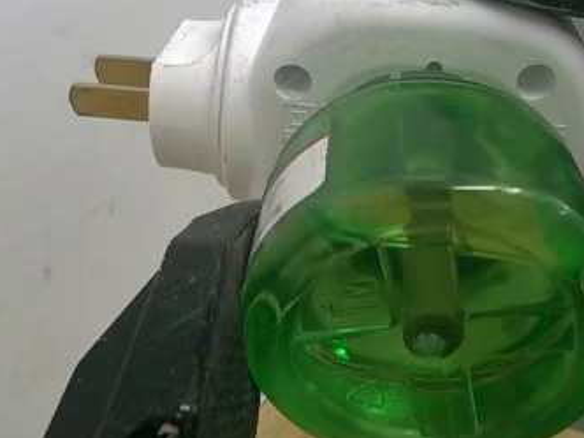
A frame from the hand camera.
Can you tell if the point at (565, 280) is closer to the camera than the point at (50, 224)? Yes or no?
yes
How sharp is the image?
Somewhat soft and grainy
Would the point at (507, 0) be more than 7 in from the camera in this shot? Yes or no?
no
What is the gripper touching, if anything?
A plug-in device with a liquid bottle
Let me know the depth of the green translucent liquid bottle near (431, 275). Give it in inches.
3 in
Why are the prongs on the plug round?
The prongs aren't round; they are flat blades.
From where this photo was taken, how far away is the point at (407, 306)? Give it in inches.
3 in
